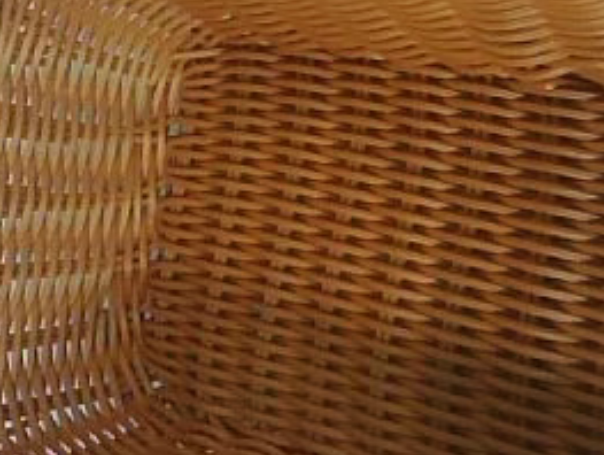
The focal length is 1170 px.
- Kindly provide the distance between the spot at pixel column 196, row 132 and the spot at pixel column 474, row 419. I need it in mm. Answer in JSON.
- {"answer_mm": 129}
- Kindly provide the distance between the spot at pixel column 311, row 12 and the spot at pixel column 556, row 14. I need it in mm. Answer in JSON.
- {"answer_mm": 76}
- Kindly provide the distance between the spot at pixel column 12, row 14 and the spot at pixel column 279, row 398. I need it in mm. Answer in JSON.
- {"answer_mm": 136}
